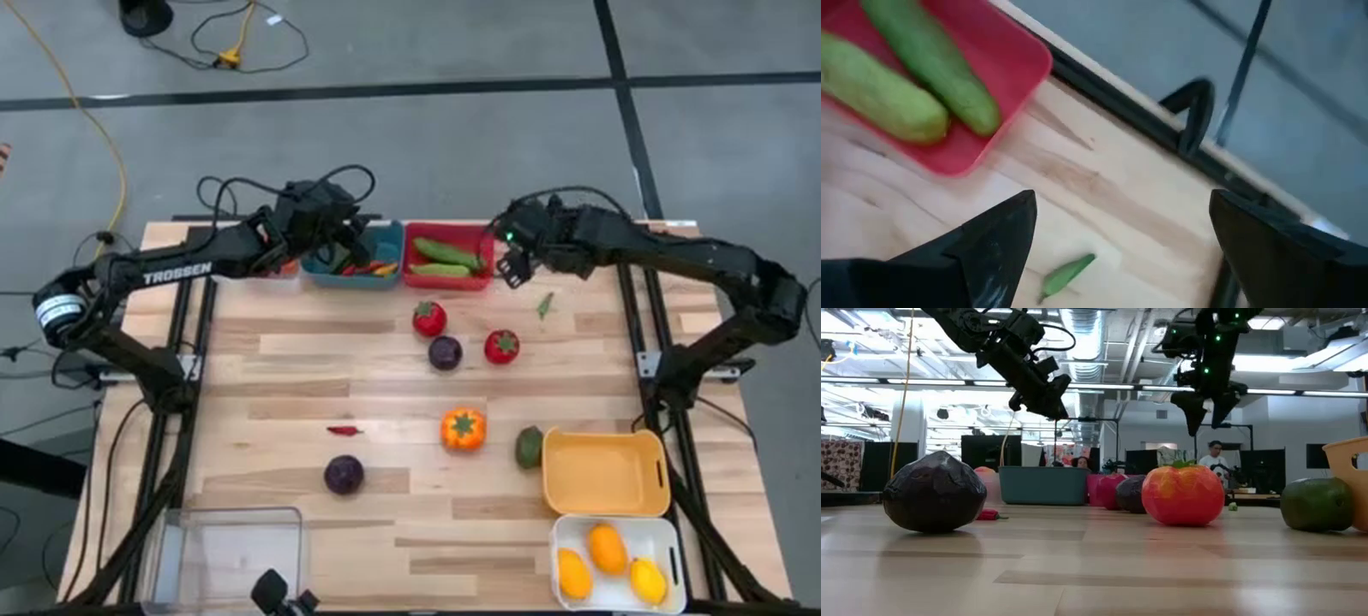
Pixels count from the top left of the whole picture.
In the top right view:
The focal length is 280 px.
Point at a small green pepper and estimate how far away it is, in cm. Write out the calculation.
Location: (1064, 273)
Edges: (1041, 291), (1093, 253)
Apparent size = √((1093 − 1041)² + (291 − 253)²) = 64 px
True size ≈ 5.7 cm
Depth = focal length × true size / apparent size = 280 × 5.7 / 64 = 24.9 cm
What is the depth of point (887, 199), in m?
0.22
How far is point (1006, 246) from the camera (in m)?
0.08
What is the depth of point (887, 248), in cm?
21.6
